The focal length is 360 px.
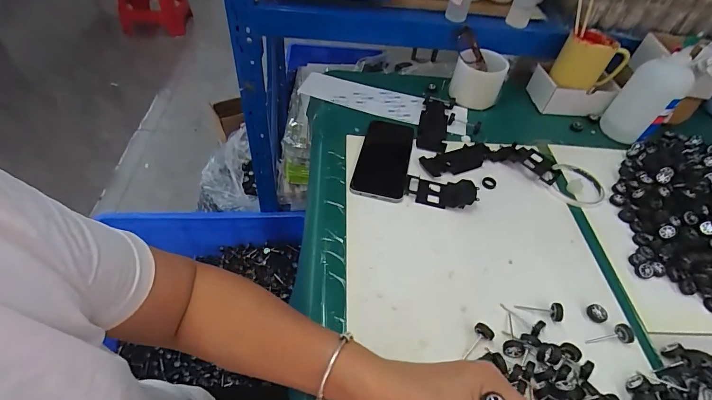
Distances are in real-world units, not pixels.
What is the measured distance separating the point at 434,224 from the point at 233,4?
0.546 metres

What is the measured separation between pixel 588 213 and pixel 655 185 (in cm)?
10.8

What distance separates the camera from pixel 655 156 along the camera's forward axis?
0.577 m

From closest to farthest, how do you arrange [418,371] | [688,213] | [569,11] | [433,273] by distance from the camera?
1. [418,371]
2. [433,273]
3. [688,213]
4. [569,11]

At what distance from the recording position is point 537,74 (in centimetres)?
66.9

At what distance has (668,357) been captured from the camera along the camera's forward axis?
379 mm

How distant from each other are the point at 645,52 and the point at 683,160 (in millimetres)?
254

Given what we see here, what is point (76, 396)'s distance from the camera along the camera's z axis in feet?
0.615

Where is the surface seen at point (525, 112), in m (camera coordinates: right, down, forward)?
(0.311, -0.160, 0.660)

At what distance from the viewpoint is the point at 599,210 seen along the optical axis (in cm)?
51.7

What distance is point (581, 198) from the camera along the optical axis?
1.733ft

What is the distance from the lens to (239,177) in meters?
1.206

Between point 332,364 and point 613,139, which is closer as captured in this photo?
point 332,364

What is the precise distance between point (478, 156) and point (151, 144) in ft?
5.389

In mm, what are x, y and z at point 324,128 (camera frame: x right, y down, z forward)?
(-53, -122, 611)

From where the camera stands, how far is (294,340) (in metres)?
0.300

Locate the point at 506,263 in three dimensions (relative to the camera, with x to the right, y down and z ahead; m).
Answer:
(0.185, 0.078, 0.442)

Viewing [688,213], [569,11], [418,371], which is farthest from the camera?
[569,11]

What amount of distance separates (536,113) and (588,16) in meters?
0.177

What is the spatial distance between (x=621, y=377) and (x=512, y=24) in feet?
1.861

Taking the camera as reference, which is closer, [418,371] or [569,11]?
[418,371]

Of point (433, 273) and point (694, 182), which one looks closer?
point (433, 273)

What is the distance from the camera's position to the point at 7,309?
0.169 m
